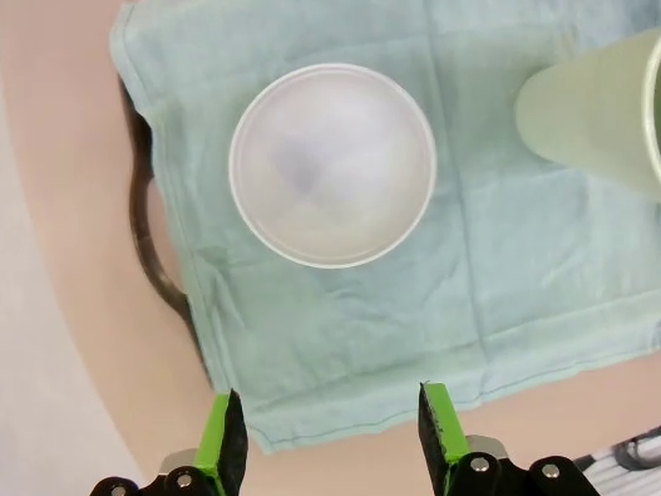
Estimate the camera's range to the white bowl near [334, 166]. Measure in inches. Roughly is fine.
11in
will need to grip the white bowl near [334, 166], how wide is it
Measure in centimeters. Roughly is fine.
12cm
